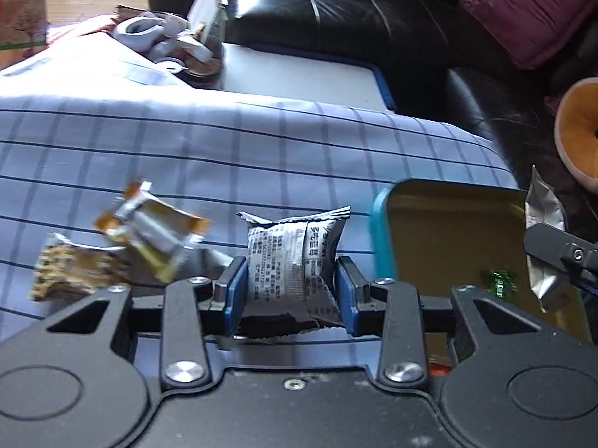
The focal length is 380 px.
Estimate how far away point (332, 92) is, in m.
0.94
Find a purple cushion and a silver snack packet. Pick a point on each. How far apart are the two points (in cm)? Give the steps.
Purple cushion: at (538, 0), depth ≈ 125.2 cm
Silver snack packet: at (291, 253), depth ≈ 13.3 cm
Gap in the image plane ≈ 131.2 cm
Depth gap = 125.2 - 13.3 = 111.9 cm
Distance = √(gap in the image plane² + depth gap²) = √(131.2² + 111.9²) = 172.4 cm
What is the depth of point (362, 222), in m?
0.30
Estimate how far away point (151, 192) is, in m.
0.27
